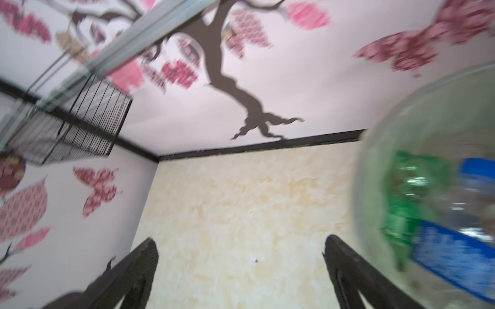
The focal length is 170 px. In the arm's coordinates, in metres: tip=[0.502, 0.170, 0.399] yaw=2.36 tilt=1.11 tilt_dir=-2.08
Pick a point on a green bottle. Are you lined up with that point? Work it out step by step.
Green bottle: pixel (406, 192)
Where the gripper would land, going straight down: (321, 259)
Offset right in the image ≈ 0.132 m
Offset up in the image ≈ 0.057 m
Image right, in the arm's axes = (cos(yaw), sin(yaw)) = (cos(2.36), sin(2.36)) = (-0.710, 0.704)
Image up, in the arm's axes = (-sin(yaw), cos(yaw)) = (-0.704, -0.710)
Move = offset right × image right + offset up × image up = 0.132 × (-0.710, 0.704) + 0.057 × (-0.704, -0.710) = (-0.134, 0.052) m
New position = tip + move = (0.502, 0.170) + (-0.134, 0.052) = (0.368, 0.222) m
Length of the move = √((-0.134)² + 0.052²) = 0.144 m
Lined up (within 0.02 m)? 0.144 ≥ 0.02, so no
